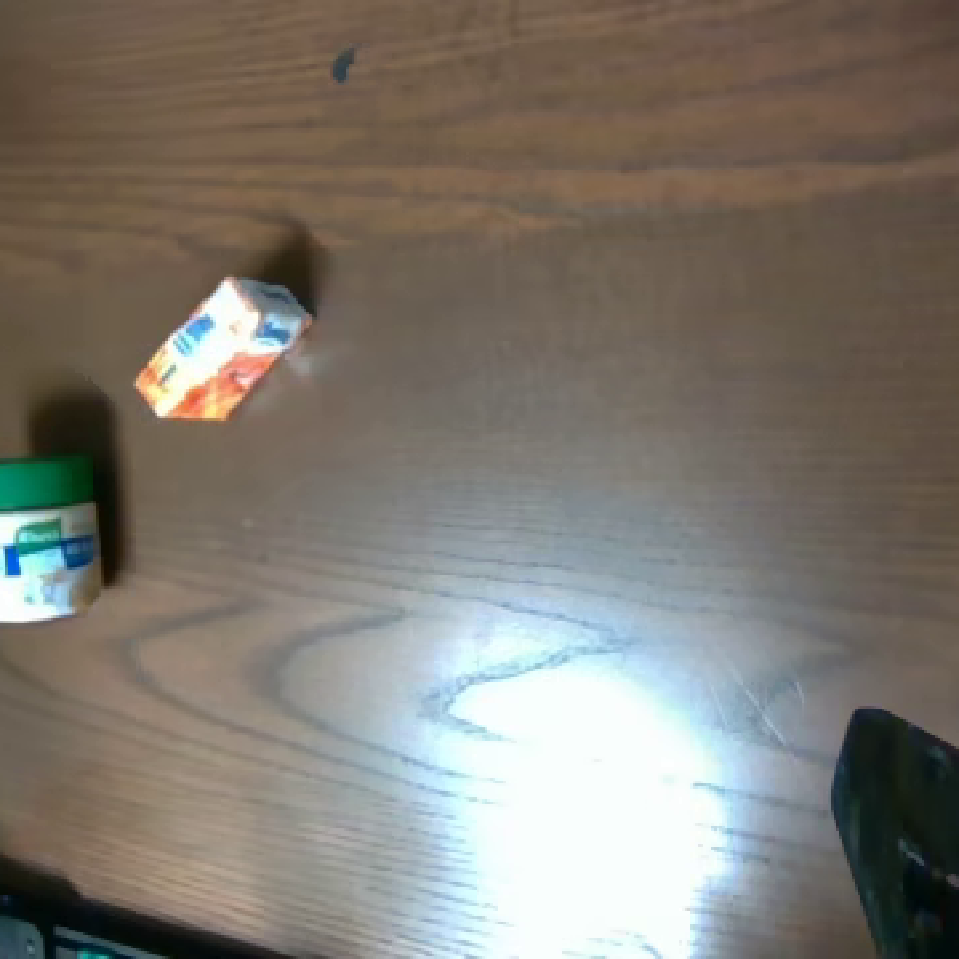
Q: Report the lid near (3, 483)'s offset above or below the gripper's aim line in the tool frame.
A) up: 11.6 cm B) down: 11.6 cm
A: B
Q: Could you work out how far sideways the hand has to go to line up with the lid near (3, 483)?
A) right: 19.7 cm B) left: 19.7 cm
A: B
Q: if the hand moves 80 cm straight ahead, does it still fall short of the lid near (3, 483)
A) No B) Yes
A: A
